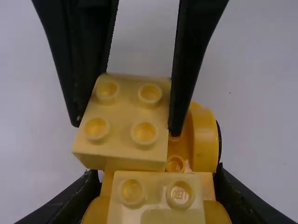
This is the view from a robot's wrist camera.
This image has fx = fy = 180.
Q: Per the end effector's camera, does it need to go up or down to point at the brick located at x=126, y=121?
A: up
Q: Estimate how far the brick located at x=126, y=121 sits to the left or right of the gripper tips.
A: 1.0 cm to the left
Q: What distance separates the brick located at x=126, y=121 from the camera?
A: about 6.9 cm
